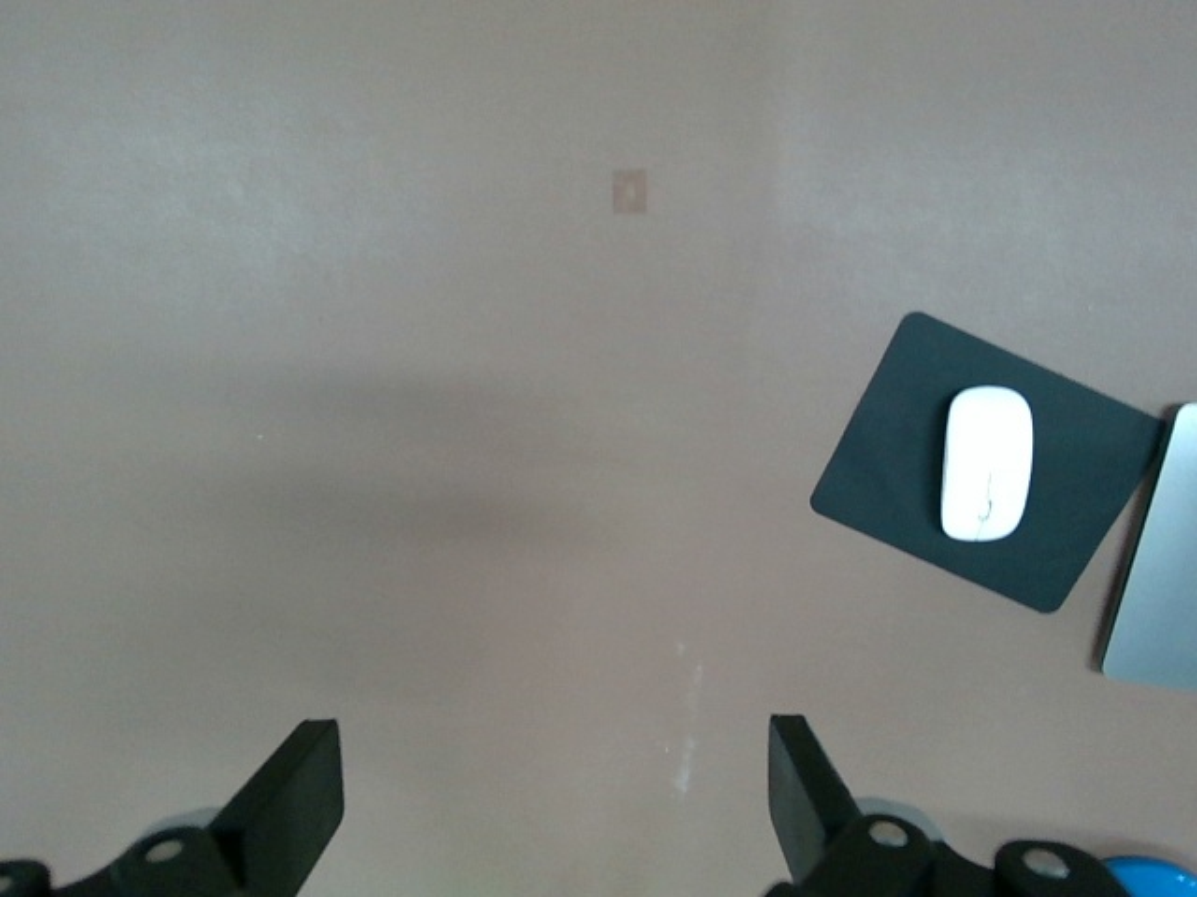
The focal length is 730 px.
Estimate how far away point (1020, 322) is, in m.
0.505
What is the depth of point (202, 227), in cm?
54.8
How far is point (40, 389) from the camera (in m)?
0.589
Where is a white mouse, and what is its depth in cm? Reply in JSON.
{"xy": [992, 430], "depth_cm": 50.2}
